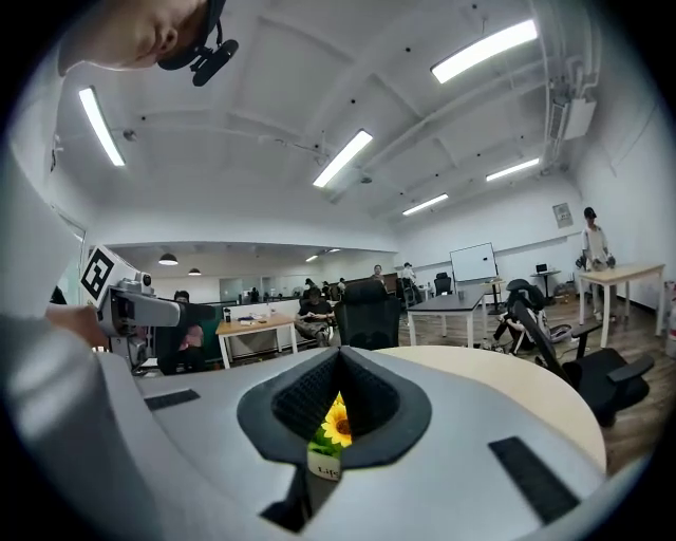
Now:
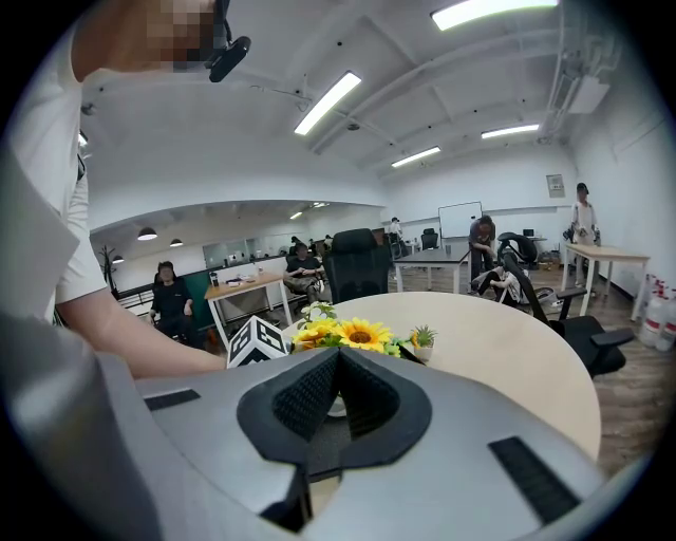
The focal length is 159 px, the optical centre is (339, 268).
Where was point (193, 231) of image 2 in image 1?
[212, 263]
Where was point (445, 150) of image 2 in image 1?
[452, 196]
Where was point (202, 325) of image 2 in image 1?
[209, 358]
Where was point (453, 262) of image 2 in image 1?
[466, 310]
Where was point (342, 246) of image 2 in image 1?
[354, 296]
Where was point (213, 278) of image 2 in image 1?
[226, 314]
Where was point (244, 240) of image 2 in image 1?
[260, 277]
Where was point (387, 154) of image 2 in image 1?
[398, 204]
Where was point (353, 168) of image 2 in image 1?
[366, 216]
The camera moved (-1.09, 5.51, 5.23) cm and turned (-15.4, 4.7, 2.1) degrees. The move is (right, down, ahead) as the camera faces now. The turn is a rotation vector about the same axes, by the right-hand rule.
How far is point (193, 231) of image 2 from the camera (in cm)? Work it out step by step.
Same point in image 1: (212, 263)
Lens distortion: too large to triangulate
Depth ≈ 516.7 cm
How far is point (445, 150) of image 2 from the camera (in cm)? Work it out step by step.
Same point in image 1: (452, 196)
Lens distortion: too large to triangulate
Depth ≈ 334.7 cm
